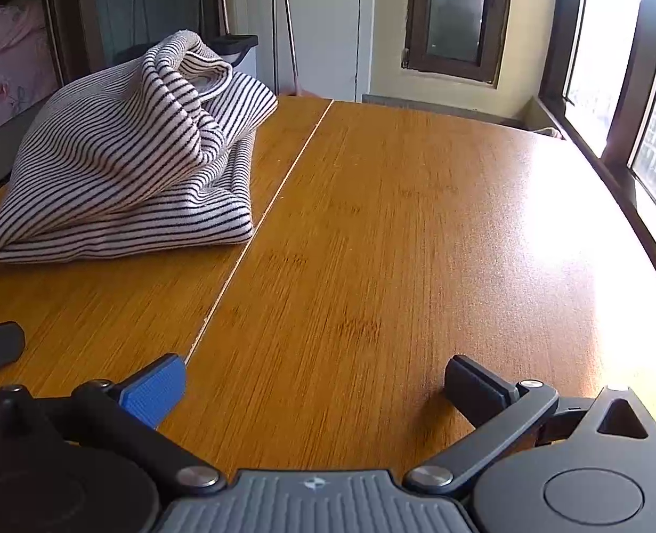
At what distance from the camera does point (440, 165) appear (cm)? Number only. 30.4
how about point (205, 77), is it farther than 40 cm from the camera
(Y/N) N.
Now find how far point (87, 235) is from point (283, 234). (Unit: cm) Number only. 11.8
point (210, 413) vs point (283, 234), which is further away point (283, 234)
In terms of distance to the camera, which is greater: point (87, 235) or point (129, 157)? point (87, 235)
